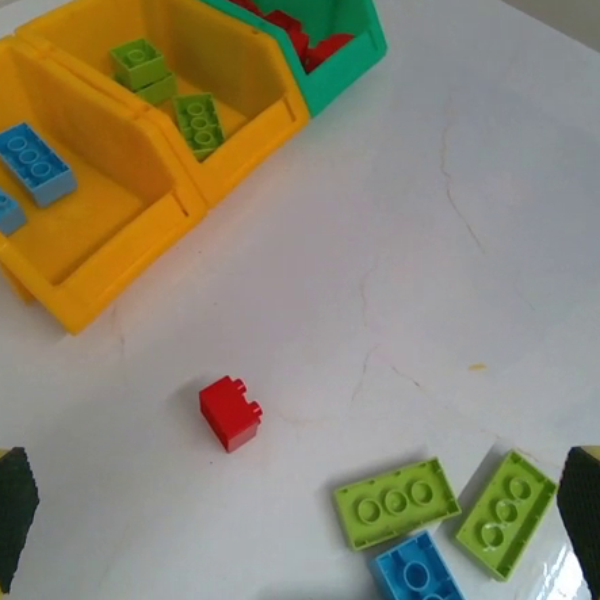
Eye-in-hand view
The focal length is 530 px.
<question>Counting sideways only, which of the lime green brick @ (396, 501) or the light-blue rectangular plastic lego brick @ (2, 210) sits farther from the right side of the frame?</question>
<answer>The light-blue rectangular plastic lego brick.</answer>
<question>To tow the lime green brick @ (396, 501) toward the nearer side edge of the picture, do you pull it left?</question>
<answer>No.</answer>
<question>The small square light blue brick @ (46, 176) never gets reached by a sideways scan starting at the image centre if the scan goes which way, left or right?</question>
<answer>Right.</answer>
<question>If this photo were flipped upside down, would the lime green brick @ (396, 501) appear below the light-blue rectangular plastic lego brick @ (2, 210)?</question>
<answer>No.</answer>
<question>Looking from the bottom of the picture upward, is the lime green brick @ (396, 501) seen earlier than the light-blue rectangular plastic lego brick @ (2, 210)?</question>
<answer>Yes.</answer>
